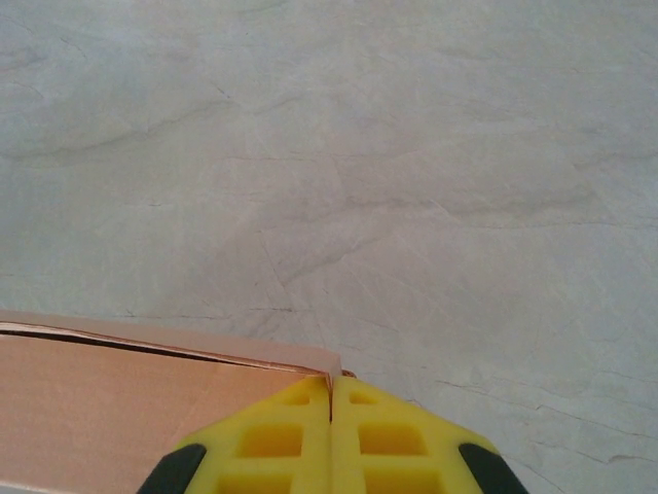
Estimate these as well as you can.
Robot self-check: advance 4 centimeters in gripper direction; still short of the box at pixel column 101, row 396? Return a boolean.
false

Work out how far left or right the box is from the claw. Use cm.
left 6.6 centimeters

